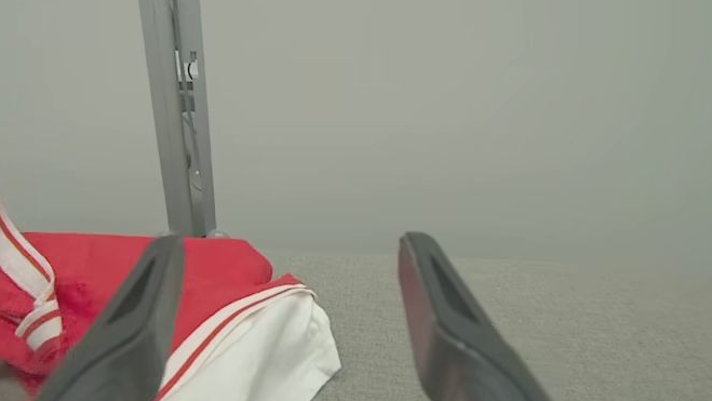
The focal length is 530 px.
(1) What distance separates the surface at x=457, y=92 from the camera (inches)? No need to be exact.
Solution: Estimated at 27 in.
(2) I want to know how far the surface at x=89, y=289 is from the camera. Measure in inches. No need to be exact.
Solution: Around 12 in.
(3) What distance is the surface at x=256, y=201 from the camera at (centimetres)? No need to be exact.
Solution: I'd estimate 75 cm.
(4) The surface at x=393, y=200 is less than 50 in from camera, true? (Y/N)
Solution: Y.
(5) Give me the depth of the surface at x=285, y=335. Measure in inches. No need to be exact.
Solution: Roughly 11 in.
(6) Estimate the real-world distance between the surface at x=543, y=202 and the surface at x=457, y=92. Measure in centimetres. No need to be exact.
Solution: 19 cm
